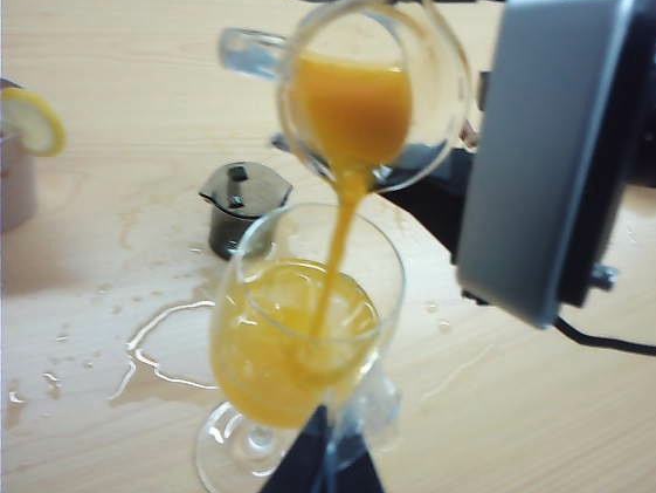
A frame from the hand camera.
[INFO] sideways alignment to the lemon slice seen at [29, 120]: Left: 0.210m
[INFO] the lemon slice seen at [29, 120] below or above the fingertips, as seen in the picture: Above
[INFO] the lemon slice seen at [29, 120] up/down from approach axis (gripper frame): Down: 0.028m
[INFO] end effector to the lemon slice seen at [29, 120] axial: 0.247m
